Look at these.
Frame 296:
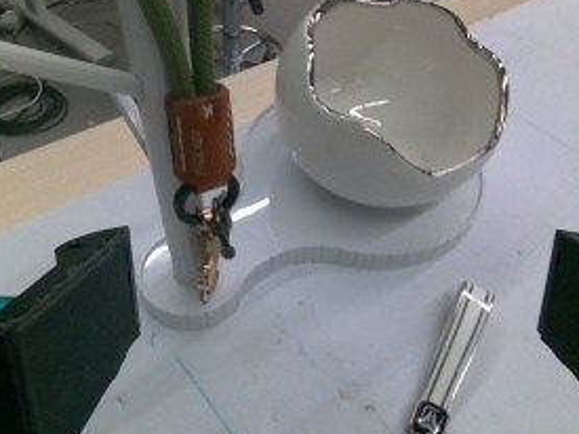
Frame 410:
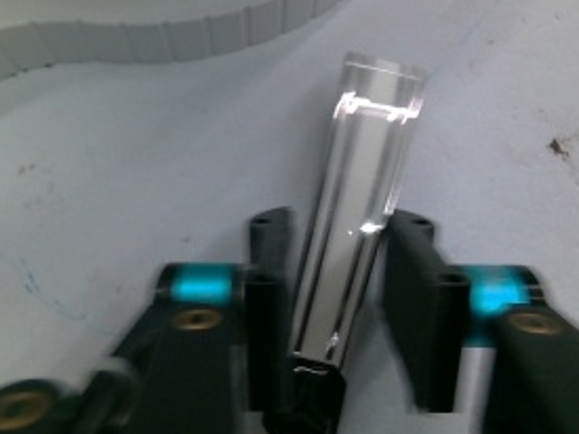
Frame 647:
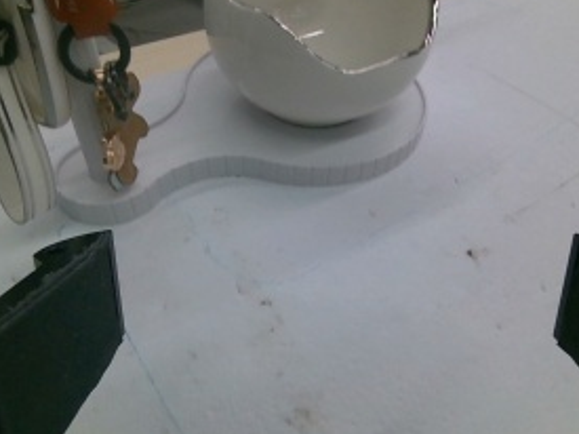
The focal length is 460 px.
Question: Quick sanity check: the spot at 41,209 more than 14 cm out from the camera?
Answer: Yep

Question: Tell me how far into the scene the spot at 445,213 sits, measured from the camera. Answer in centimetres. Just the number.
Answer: 26.3

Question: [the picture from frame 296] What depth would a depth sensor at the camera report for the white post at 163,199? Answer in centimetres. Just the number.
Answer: 19.6

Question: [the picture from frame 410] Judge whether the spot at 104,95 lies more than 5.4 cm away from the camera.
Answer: Yep

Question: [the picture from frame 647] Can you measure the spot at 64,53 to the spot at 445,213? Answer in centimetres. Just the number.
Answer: 20.6

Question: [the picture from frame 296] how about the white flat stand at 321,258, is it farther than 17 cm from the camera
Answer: Yep

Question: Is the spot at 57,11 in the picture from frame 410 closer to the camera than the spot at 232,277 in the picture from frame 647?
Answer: Yep

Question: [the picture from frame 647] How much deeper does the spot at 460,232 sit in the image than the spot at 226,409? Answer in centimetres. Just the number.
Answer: 7.3

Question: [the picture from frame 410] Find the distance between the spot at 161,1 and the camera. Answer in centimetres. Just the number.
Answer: 11.3

